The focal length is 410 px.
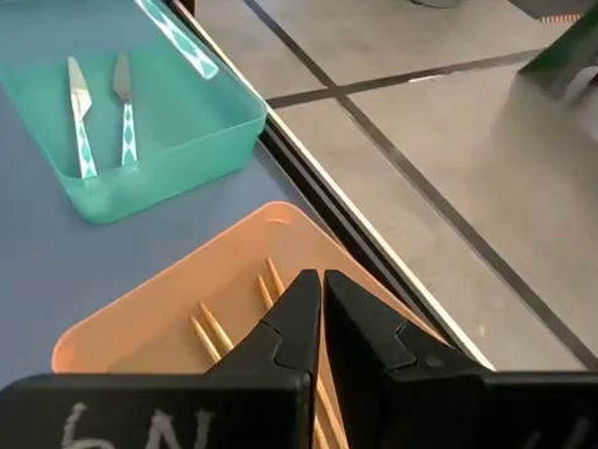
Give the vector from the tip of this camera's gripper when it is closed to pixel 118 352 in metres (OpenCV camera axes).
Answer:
(-0.130, 0.068, 0.164)

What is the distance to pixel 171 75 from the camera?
47.5 cm

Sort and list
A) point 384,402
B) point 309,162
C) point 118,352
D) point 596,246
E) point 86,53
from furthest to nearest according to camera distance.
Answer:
point 596,246 > point 86,53 > point 309,162 > point 118,352 > point 384,402

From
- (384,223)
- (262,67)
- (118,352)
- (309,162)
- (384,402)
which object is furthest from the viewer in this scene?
(262,67)

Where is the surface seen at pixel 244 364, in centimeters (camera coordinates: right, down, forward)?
(-0.8, 2.1, 6.1)

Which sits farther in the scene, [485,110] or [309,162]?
[485,110]

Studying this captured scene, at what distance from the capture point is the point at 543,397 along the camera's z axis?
3.6 cm

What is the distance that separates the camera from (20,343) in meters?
0.271

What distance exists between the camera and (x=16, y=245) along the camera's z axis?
0.312 meters

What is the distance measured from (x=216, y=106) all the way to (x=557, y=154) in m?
2.184

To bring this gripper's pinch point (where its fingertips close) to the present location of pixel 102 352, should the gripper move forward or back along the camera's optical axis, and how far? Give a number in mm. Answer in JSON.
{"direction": "forward", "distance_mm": 147}

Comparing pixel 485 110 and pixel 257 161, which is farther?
pixel 485 110

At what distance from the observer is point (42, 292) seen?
0.295m

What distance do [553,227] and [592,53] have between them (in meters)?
1.287

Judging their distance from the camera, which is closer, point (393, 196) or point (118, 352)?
point (118, 352)

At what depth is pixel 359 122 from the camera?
1.900m

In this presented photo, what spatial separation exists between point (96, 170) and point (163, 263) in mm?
117

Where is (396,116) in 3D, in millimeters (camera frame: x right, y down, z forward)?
(474, -524, 1989)

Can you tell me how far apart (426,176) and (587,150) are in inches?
42.09

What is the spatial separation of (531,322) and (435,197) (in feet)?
1.898

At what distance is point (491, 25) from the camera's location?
290.0 cm

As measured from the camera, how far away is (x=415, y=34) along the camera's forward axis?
8.457ft

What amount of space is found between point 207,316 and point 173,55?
1.068 feet

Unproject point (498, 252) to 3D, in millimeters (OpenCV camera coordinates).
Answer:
(769, 108, 1580)

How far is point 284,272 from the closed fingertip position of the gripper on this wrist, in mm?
228

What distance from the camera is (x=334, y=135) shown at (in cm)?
180.4

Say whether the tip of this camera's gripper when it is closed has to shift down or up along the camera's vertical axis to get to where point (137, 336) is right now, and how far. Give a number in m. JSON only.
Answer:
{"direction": "down", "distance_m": 0.059}
